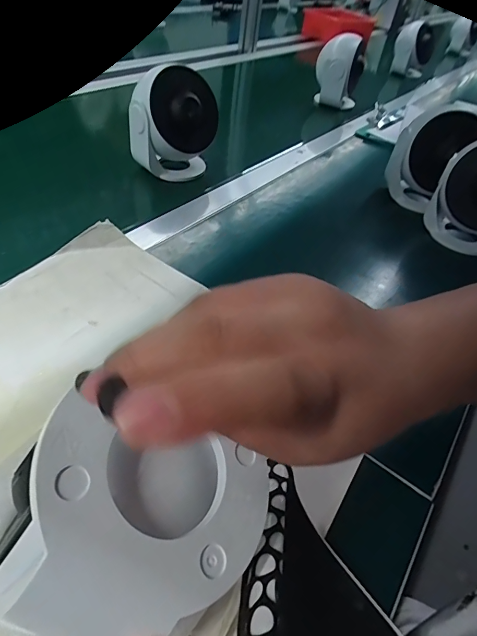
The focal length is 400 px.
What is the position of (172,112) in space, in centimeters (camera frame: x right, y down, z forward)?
(-8.6, -26.7, 51.7)

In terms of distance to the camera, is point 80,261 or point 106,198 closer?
point 80,261

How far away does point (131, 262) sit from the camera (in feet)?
1.36

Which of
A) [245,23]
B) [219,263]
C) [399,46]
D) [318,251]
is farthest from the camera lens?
[399,46]

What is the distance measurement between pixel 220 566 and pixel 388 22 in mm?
2326

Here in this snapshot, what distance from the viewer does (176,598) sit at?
133mm

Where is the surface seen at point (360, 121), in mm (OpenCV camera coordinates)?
(266, -428, 868)

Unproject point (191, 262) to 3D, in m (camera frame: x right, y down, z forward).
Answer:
(-0.051, -0.061, 0.437)

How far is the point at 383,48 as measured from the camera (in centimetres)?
188.2

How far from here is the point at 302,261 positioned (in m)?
0.48

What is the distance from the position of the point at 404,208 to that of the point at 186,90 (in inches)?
13.87

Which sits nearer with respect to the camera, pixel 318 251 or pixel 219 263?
pixel 219 263

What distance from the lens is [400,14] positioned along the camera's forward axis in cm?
183.9

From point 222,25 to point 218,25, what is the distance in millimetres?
16

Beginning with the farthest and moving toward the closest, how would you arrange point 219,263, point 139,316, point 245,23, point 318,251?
point 245,23
point 318,251
point 219,263
point 139,316

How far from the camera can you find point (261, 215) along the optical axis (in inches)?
20.95

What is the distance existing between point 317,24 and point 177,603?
5.699 feet

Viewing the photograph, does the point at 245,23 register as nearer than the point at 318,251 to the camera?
No

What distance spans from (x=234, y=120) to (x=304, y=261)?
1.01 metres

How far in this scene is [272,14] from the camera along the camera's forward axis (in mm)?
1920

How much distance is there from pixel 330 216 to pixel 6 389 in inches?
17.62

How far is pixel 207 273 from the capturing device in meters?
0.43

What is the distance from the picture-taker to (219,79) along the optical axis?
1237 millimetres
